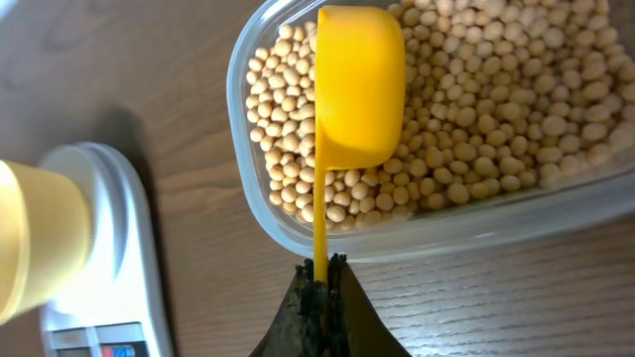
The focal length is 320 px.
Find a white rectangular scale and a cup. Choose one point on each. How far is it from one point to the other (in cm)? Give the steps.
White rectangular scale: at (104, 321), depth ~ 26.3 cm
Cup: at (45, 213), depth ~ 21.5 cm
Gap in the image plane ~ 9.5 cm
Depth gap = 26.3 - 21.5 = 4.8 cm
Total distance = sqrt(gap in the image plane**2 + depth gap**2) = sqrt(9.5**2 + 4.8**2) = 10.6 cm
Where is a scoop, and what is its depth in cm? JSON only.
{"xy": [360, 53], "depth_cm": 11.0}
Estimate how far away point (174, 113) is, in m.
0.27
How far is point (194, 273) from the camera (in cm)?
25.0
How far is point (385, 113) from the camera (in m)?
0.11
